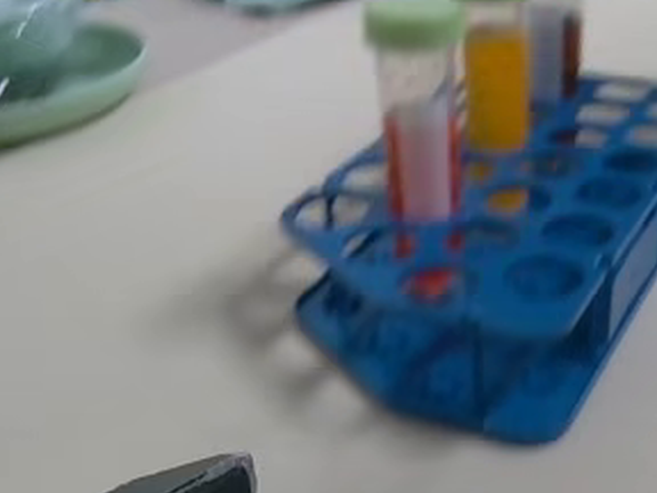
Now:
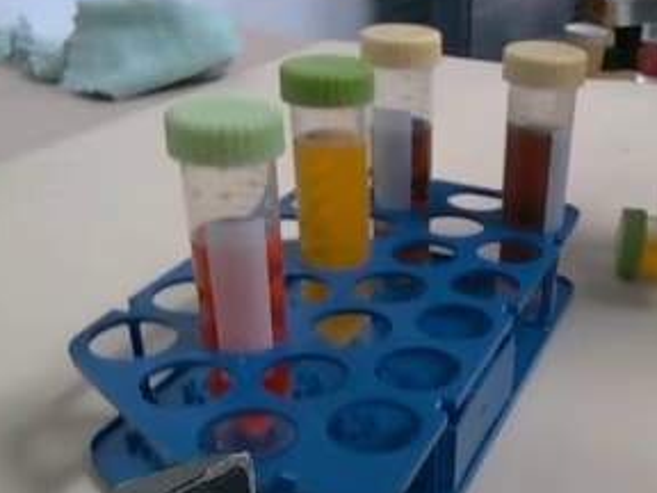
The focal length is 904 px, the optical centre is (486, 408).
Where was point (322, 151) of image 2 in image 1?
[486, 44]
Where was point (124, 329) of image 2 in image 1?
[321, 204]
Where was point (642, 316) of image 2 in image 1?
out of view
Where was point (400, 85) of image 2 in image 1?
out of view
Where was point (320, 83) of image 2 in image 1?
out of view
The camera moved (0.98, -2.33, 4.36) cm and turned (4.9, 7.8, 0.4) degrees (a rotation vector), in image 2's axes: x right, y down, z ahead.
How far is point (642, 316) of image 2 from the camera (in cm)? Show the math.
Match in image 1: out of view, so can't triangulate
Depth ≈ 42.5 cm
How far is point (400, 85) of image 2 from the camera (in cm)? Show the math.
Match in image 1: out of view, so can't triangulate
Depth ≈ 38.1 cm
